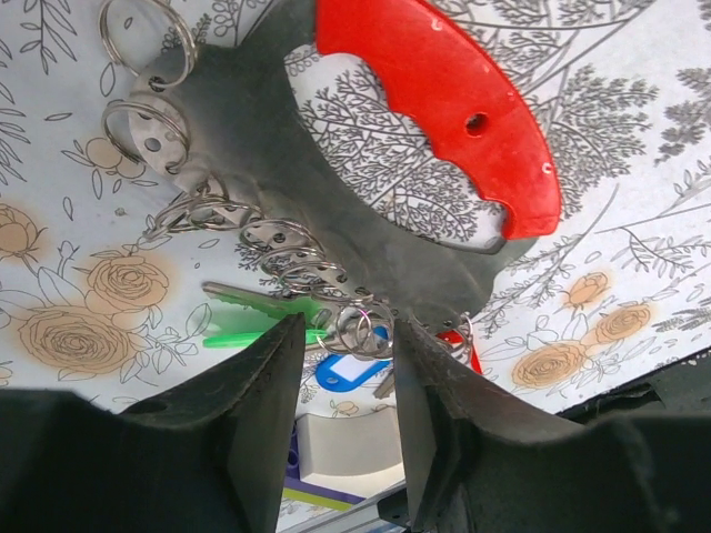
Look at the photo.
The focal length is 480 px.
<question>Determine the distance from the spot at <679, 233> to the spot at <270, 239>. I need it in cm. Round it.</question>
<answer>~16cm</answer>
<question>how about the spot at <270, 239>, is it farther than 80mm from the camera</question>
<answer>yes</answer>
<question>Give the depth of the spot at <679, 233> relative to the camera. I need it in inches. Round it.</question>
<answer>Its depth is about 8in.</answer>
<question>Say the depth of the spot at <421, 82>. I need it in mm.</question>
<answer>Somewhere near 132mm.</answer>
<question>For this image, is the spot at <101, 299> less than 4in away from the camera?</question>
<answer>no</answer>
